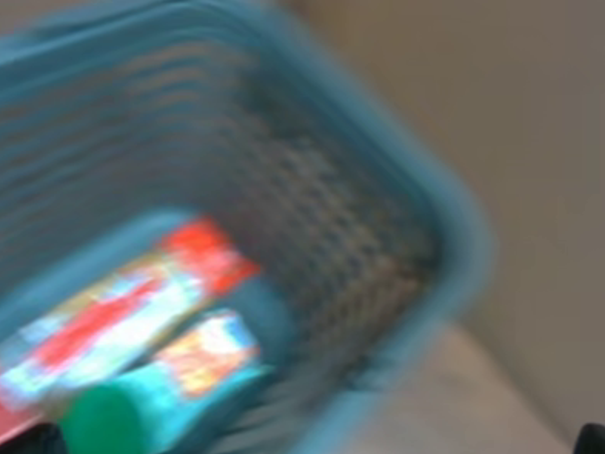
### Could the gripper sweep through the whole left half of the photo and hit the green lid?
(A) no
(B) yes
B

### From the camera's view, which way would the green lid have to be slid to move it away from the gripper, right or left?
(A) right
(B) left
B

